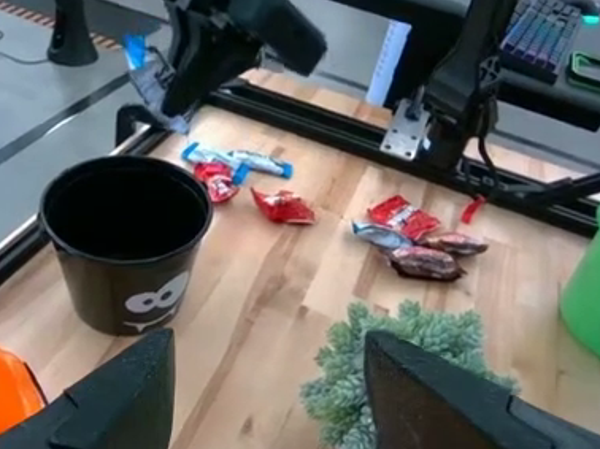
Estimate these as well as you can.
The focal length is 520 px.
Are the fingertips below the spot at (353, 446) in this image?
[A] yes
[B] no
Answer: B
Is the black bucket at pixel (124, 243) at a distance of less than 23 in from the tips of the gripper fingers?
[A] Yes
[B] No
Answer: A
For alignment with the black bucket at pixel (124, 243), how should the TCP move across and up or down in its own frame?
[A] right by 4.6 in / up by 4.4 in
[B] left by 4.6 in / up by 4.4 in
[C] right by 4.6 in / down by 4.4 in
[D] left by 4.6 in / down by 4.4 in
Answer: D
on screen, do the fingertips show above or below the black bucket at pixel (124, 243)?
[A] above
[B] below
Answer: B
